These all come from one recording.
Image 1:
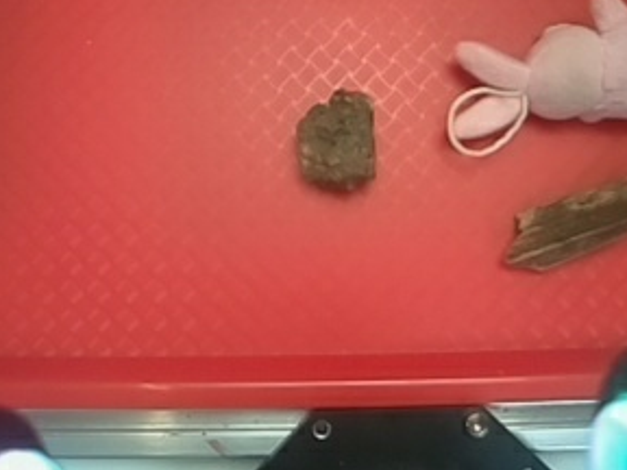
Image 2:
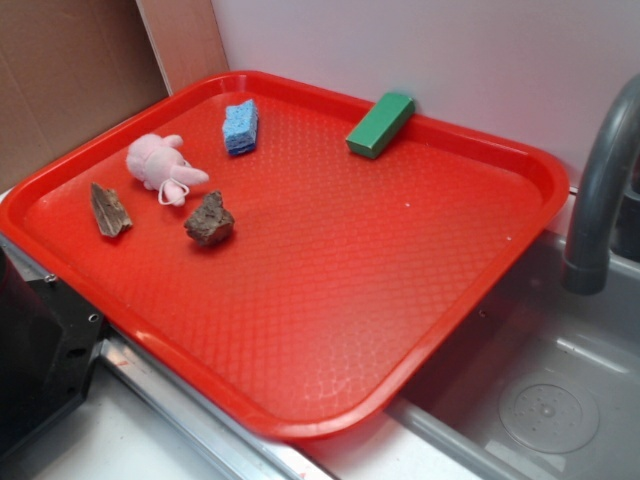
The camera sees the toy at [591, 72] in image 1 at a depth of 25cm.
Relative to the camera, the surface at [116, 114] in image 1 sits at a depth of 29cm.
